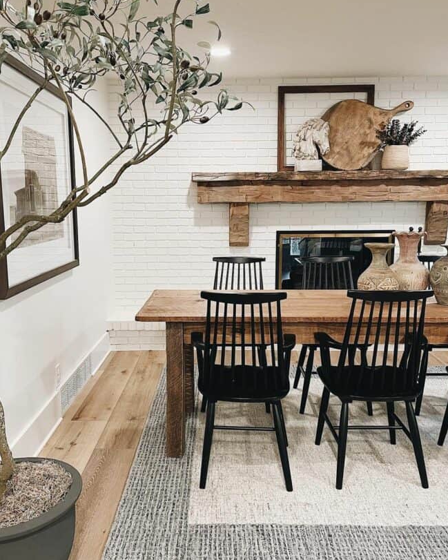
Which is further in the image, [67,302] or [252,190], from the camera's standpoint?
[252,190]

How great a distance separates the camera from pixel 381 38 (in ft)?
11.2

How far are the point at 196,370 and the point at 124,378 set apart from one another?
558 millimetres

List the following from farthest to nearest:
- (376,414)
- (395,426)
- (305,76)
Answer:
(305,76), (376,414), (395,426)

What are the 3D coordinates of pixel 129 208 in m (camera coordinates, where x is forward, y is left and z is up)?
(4.73, 0.87, 0.66)

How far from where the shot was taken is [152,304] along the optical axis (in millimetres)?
2818

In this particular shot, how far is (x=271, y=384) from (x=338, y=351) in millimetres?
2525

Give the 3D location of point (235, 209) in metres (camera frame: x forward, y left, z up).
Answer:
(4.60, -0.10, 0.62)

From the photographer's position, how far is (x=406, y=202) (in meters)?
4.68

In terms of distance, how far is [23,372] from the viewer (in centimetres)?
258

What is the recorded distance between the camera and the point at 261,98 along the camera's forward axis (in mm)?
4547

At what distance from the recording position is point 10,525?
5.03ft

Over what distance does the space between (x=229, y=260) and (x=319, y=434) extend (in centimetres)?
138

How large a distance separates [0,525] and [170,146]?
12.1 feet

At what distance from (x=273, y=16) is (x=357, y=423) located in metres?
2.42

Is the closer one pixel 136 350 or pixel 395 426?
pixel 395 426

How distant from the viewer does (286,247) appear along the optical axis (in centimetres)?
477

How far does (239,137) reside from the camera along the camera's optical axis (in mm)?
4625

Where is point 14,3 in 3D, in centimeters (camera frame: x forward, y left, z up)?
(249, 101, 133)

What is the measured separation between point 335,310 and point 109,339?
251 centimetres

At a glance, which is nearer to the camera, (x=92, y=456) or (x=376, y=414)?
(x=92, y=456)

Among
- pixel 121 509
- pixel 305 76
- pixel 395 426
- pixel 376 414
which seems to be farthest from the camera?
pixel 305 76

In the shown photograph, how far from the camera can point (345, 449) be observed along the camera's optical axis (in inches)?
98.0
